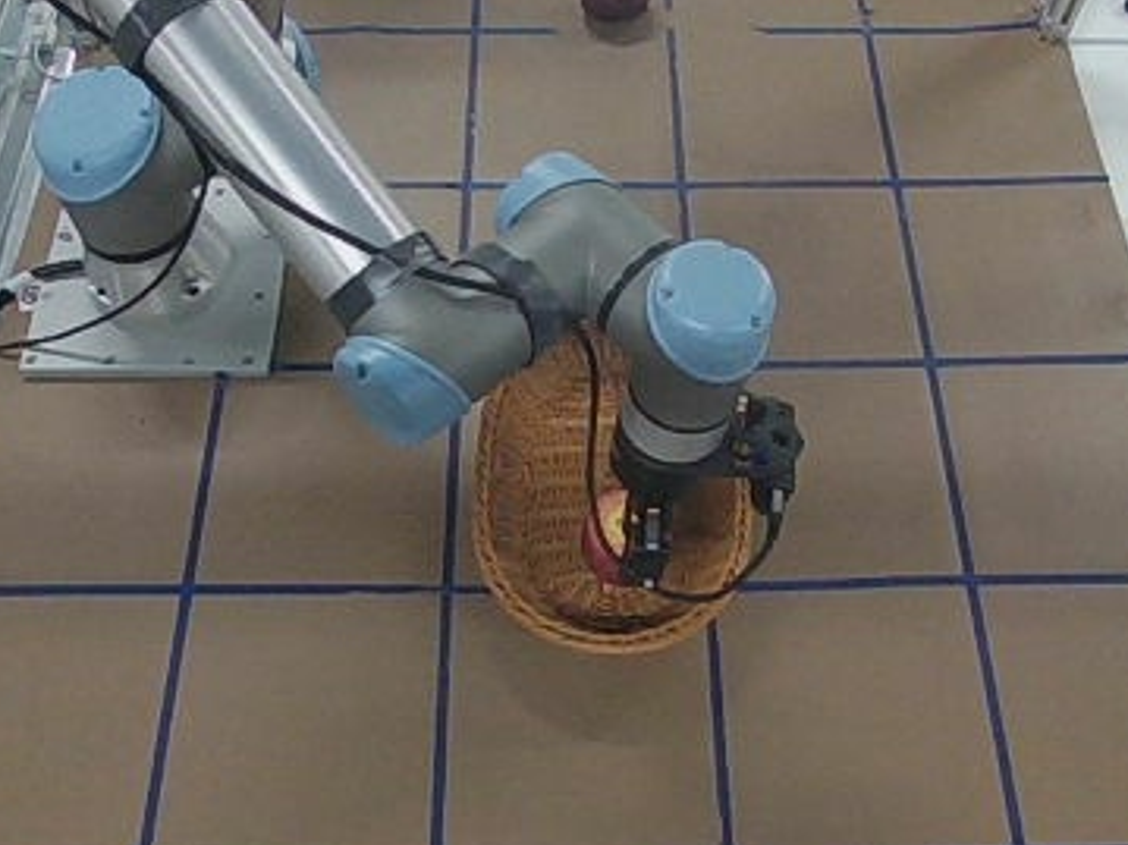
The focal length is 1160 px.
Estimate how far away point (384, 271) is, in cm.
67.3
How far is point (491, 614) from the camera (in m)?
1.049
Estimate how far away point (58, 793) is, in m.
0.974
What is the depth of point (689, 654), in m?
1.028
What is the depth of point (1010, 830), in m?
0.952
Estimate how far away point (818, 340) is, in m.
1.195
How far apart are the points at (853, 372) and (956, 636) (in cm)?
28.4
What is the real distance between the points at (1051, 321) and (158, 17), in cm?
91.4
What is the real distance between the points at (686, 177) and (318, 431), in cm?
49.8
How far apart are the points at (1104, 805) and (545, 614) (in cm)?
48.9
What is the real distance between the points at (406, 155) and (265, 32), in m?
0.650
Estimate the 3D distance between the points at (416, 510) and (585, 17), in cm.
68.7
